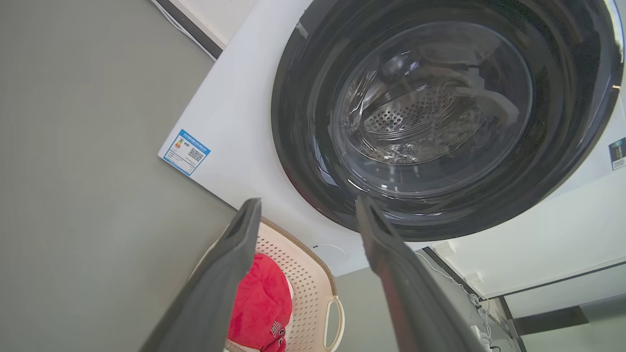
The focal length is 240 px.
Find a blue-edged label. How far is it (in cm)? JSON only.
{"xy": [186, 154], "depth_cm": 61.8}
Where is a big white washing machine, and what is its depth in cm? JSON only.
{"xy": [435, 105], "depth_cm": 44.0}
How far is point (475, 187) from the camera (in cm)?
48.8
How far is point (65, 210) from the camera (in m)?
0.428
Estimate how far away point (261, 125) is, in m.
0.516
